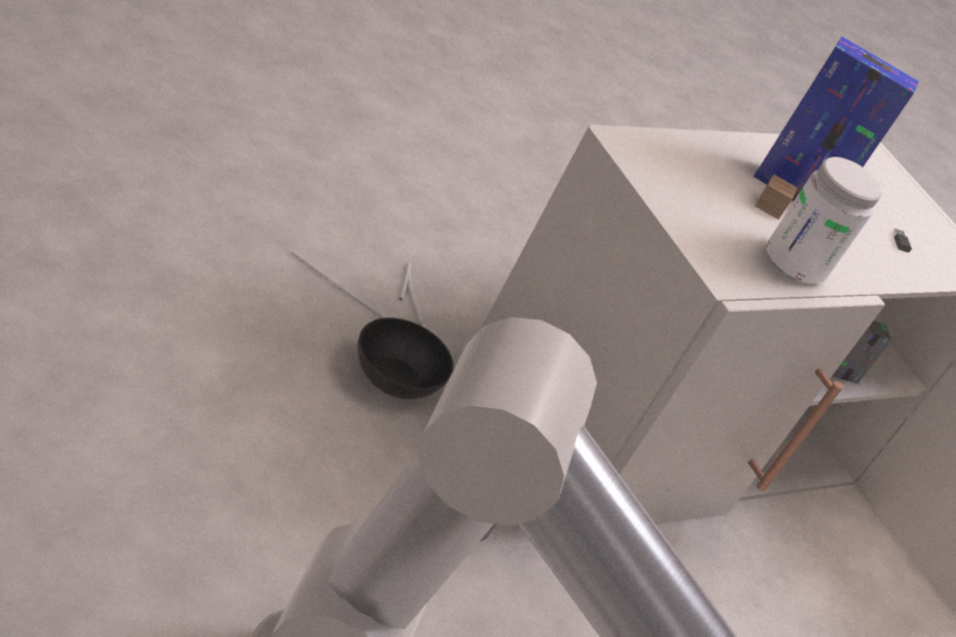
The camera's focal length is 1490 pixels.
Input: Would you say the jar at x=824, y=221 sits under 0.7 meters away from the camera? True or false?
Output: false
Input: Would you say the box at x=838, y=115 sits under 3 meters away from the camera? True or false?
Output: true
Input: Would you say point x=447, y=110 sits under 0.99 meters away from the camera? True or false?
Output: false
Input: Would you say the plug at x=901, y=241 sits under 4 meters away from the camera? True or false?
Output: true
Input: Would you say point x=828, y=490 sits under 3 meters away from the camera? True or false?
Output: true
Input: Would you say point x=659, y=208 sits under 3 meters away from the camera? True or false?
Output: true
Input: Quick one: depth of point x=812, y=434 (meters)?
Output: 1.89 meters, roughly.
